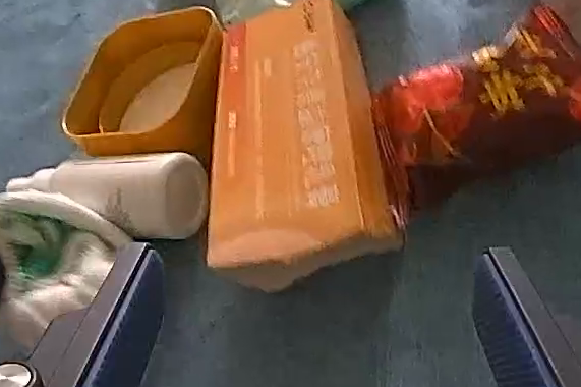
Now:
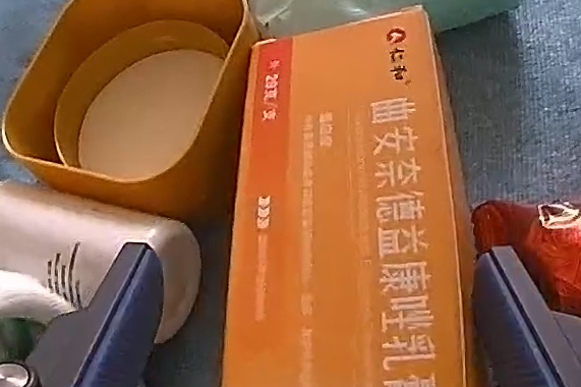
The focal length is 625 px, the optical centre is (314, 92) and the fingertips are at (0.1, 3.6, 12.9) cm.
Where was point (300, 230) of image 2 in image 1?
[254, 123]
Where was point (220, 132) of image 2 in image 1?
[206, 89]
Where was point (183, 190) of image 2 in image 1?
[187, 128]
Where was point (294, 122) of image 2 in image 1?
[248, 68]
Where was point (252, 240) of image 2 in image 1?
[226, 135]
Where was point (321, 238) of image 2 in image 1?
[266, 125]
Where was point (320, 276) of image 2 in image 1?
[266, 145]
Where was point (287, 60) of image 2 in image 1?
[242, 35]
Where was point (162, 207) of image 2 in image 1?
[173, 145]
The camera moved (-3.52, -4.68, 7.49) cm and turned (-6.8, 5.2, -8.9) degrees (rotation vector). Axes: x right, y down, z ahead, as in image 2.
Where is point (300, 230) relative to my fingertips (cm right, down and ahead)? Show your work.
Match in image 1: (254, 123)
Lens distortion: small
Corrected for the turn = (254, 123) rotated by (6.8, -5.2, 8.9) degrees = (198, 35)
Shift in y = 35 − 230 = -195 px
Pixels from centre = 35 − 92 = -57 px
Depth = (focal length × move down − pixels from centre × move ahead) ÷ shift = (625 × (-4.68) − (-57) × 7.49) ÷ (-195) = (-2925 − (-426.93)) ÷ (-195) = -2498.07 ÷ (-195) = 12.8 cm
Right of the camera = (x − centre x) × depth ÷ focal length = (300 − 314) × 12.8 ÷ 625 = -0.3 cm
Down from the camera = (y − centre y) × depth ÷ focal length = (230 − 92) × 12.8 ÷ 625 = 2.8 cm
From the fingertips = (right, down, depth) − fingertips = (-0.3, 2.8, 12.8) − (0.1, 3.6, 12.9) = (-0.4, -0.8, -0.1) cm
Between the fingers? yes
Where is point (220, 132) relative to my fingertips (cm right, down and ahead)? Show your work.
Match in image 1: (206, 89)
Lens distortion: small
Corrected for the turn = (206, 89) rotated by (6.8, -5.2, 8.9) degrees = (153, -8)
Shift in y = -8 − 132 = -140 px
Pixels from centre = -8 − 92 = -100 px
Depth = (focal length × move down − pixels from centre × move ahead) ÷ shift = (625 × (-4.68) − (-100) × 7.49) ÷ (-140) = (-2925 − (-749)) ÷ (-140) = -2176 ÷ (-140) = 15.5 cm
Right of the camera = (x − centre x) × depth ÷ focal length = (220 − 314) × 15.5 ÷ 625 = -2.3 cm
Down from the camera = (y − centre y) × depth ÷ focal length = (132 − 92) × 15.5 ÷ 625 = 1.0 cm
From the fingertips = (right, down, depth) − fingertips = (-2.3, 1.0, 15.5) − (0.1, 3.6, 12.9) = (-2.4, -2.6, 2.6) cm
Between the fingers? no
